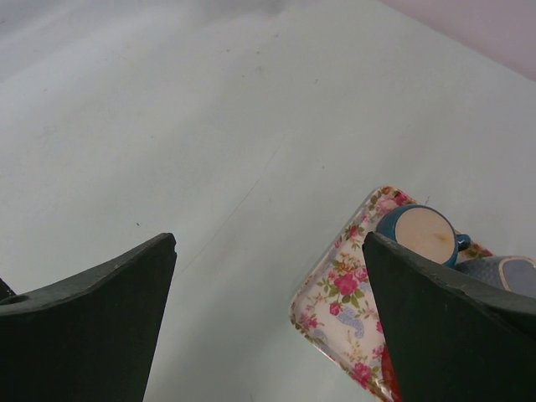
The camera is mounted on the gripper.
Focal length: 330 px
Would the right arm have the shorter reach to the blue mug at (414, 225), if arms stood at the photo's left and right edges? yes
To put the blue mug at (414, 225) at the image centre by sliding the object itself, should it move left or right? left
